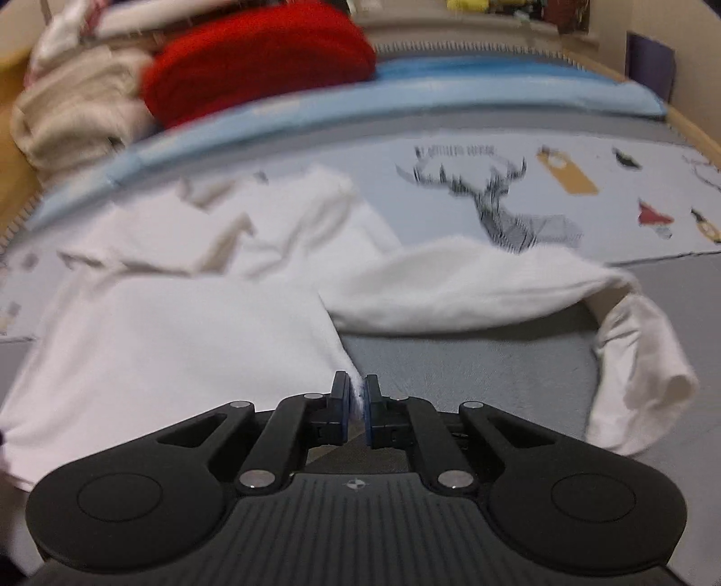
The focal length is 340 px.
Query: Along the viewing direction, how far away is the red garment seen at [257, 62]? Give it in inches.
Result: 24.1 inches
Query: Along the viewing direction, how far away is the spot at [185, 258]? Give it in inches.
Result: 14.2 inches
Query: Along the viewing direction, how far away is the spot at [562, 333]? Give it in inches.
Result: 9.8 inches
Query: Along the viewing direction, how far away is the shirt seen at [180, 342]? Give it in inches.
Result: 11.3 inches
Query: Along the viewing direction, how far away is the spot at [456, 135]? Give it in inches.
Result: 19.3 inches
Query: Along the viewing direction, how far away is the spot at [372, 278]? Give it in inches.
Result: 11.3 inches
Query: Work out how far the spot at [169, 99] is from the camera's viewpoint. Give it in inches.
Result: 25.5 inches
